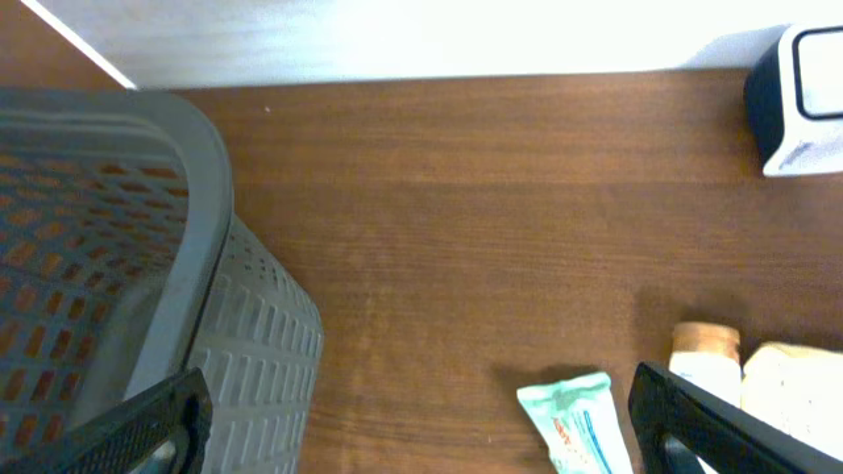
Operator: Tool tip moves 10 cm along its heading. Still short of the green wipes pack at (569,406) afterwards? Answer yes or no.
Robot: Yes
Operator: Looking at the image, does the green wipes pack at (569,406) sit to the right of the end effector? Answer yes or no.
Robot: Yes
